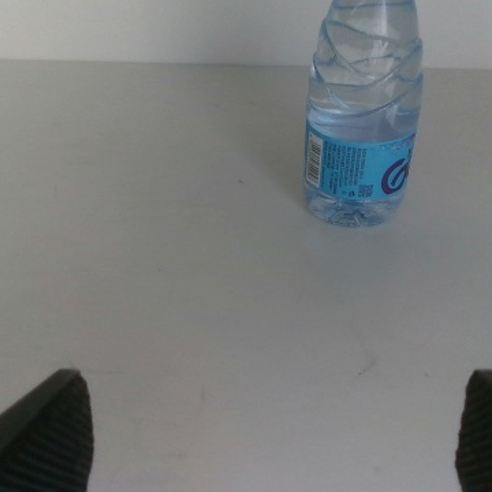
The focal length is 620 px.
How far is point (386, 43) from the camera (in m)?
0.32
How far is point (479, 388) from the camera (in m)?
0.11
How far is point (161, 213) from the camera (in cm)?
41.0
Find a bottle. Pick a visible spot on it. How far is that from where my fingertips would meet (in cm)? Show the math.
Where the fingertips would meet: at (279, 410), depth ~ 11.9 cm
Bottle: at (365, 70), depth ~ 32.9 cm
Forward = object depth - fingertip depth = 32.9 - 11.9 = 21.0 cm
Right of the fingertips ~ 5.7 cm
Down from the fingertips ~ -12.5 cm
Total distance = sqrt(forward**2 + right**2 + down**2) = sqrt(21.0**2 + 5.7**2 + (-12.5)**2) = 25.1 cm
